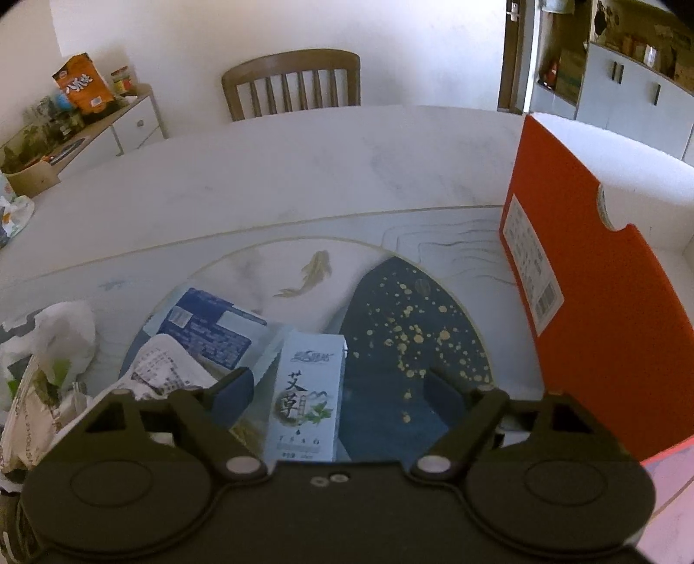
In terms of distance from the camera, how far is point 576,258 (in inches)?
5.28

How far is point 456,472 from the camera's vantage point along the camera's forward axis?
0.052 meters

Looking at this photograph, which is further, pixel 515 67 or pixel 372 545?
pixel 515 67

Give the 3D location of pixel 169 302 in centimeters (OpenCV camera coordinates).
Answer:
(-13.2, 0.4, 22.7)

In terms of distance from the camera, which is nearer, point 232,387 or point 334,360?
point 232,387

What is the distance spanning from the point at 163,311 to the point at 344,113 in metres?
0.390

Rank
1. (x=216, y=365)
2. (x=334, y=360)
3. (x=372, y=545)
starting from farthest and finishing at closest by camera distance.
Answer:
(x=216, y=365), (x=334, y=360), (x=372, y=545)

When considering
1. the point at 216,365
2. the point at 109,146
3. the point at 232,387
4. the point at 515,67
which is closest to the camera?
the point at 232,387

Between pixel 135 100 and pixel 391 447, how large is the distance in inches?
46.42

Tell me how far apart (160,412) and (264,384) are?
10.7cm

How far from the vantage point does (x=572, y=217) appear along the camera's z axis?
135 millimetres

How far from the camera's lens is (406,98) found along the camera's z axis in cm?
100.5

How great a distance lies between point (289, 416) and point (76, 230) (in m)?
0.406

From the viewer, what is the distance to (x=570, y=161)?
12.9cm

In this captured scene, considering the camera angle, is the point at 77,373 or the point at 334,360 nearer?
the point at 334,360

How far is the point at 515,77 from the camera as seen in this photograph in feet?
7.007

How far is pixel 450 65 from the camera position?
89.5cm

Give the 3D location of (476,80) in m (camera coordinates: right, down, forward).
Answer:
(0.509, -0.809, 0.933)

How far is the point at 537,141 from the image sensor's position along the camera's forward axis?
0.159 meters

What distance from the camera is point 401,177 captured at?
30.7 centimetres

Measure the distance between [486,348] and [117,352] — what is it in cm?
26.0

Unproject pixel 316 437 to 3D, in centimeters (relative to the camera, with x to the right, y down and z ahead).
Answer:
(-1.0, 6.0, 13.0)

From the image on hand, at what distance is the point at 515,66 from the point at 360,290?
3202 mm
